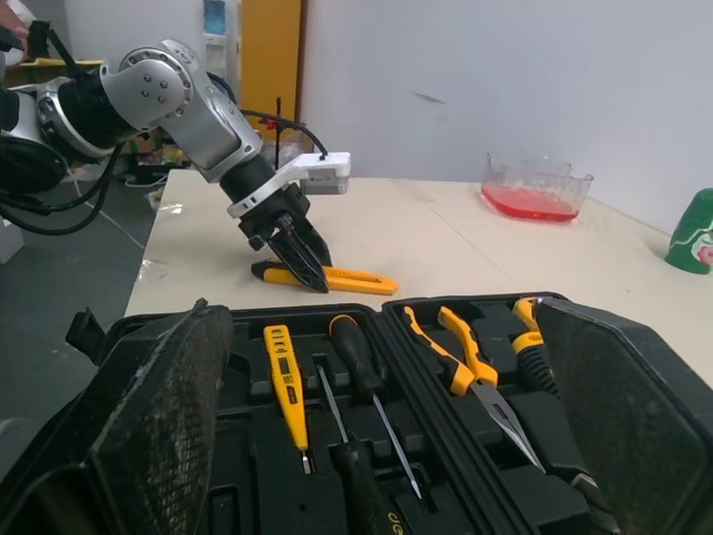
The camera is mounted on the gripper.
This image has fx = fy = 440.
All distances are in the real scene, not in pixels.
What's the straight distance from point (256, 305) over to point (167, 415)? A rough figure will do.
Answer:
32 centimetres
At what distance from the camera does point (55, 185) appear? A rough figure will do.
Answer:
36 centimetres
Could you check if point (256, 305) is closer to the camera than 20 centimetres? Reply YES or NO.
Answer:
NO
